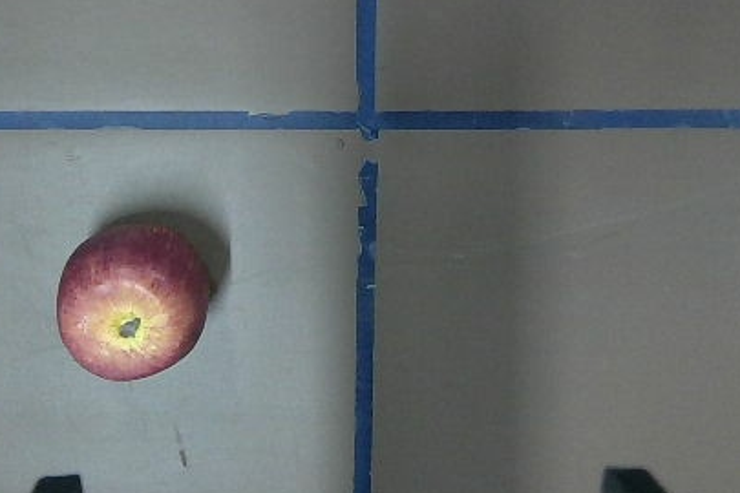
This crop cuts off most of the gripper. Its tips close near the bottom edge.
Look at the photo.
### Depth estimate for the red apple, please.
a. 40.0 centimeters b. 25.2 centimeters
a.

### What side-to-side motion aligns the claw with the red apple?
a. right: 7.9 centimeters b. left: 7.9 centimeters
b.

